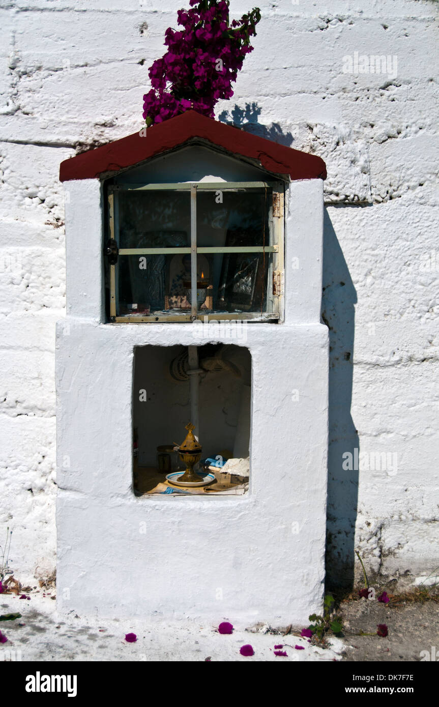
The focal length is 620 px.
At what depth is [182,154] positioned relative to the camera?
10.7 ft

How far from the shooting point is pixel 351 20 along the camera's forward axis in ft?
12.4

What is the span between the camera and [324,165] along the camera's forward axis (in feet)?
10.5

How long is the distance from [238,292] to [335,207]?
87 centimetres

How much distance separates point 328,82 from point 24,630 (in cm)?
351

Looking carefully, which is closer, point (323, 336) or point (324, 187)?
point (323, 336)

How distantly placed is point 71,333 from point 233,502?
1190mm

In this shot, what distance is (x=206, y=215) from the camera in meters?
3.37

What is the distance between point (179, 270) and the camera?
3.36 metres

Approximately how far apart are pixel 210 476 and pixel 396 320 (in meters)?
1.44

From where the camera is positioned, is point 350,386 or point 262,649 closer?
point 262,649

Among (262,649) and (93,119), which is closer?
(262,649)

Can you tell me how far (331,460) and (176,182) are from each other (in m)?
1.85

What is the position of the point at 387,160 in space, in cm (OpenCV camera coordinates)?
(101, -116, 376)

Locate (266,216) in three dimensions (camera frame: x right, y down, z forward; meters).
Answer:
(0.25, -0.73, 3.33)

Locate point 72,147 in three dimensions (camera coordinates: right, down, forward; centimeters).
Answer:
(-88, -123, 372)

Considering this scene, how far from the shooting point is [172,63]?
3.17 meters

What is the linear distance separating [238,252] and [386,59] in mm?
1607

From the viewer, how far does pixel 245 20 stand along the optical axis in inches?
127

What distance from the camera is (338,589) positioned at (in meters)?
3.74

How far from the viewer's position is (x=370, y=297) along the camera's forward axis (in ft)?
12.3
